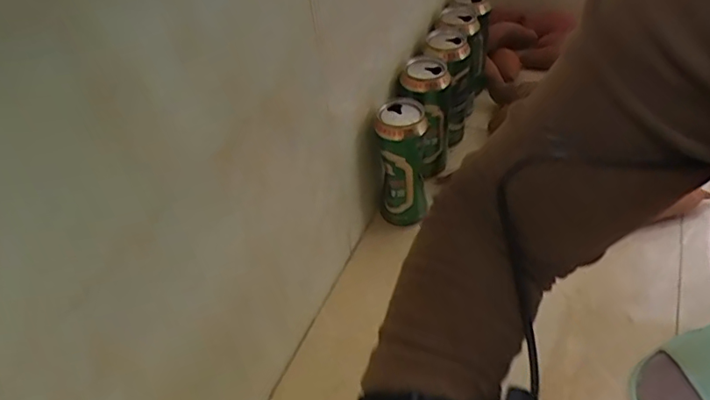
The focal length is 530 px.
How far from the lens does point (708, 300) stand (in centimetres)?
58.3

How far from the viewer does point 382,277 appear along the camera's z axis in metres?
0.64

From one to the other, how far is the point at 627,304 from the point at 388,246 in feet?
0.91

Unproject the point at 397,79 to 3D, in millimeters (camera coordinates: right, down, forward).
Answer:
(53, -149, 656)

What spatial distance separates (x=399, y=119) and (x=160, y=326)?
0.34 metres

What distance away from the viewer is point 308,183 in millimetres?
502

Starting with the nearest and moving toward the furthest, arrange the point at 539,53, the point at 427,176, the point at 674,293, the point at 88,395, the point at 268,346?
the point at 88,395
the point at 268,346
the point at 674,293
the point at 427,176
the point at 539,53

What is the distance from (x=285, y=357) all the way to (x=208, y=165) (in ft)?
0.87

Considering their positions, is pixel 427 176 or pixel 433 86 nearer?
pixel 433 86

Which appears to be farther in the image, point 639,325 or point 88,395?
point 639,325

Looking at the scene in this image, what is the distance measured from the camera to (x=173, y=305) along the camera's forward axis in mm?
377

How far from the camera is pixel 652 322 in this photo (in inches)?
22.91

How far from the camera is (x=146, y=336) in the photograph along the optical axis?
35.7 centimetres

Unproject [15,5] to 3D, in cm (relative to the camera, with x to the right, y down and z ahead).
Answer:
(-16.4, -9.4, 25.7)

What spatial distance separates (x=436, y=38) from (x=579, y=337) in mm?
405

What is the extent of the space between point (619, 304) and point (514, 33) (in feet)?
1.68

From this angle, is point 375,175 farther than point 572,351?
Yes

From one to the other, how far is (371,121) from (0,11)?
41.0 centimetres

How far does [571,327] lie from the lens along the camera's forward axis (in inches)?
22.41

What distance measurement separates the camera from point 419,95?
25.59 inches

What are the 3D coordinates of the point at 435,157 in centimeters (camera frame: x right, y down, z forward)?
(10.8, -5.7, 71.7)

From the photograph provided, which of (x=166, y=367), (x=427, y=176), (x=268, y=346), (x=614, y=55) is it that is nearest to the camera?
(x=614, y=55)

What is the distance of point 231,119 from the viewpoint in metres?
0.38
